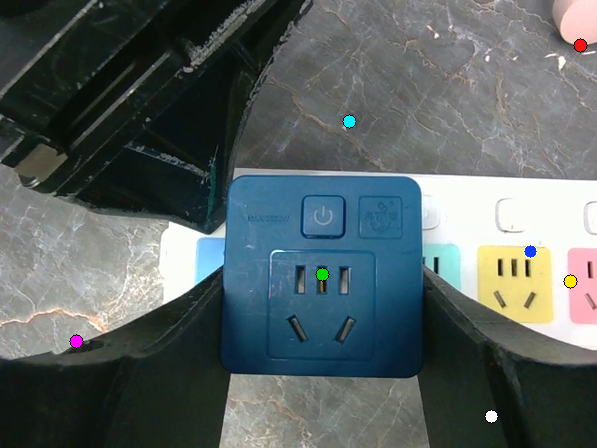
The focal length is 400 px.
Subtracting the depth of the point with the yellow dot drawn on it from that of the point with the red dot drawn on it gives 4.1 centimetres.
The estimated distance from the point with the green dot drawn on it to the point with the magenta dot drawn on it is 15.6 centimetres.
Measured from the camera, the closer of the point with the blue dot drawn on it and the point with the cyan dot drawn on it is the point with the blue dot drawn on it.
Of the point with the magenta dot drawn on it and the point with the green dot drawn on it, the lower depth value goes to the point with the green dot drawn on it.
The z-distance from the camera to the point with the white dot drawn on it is 6.9 centimetres.
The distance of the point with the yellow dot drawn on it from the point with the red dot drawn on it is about 13.6 centimetres.
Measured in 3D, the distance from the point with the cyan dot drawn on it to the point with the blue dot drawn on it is 11.1 centimetres.
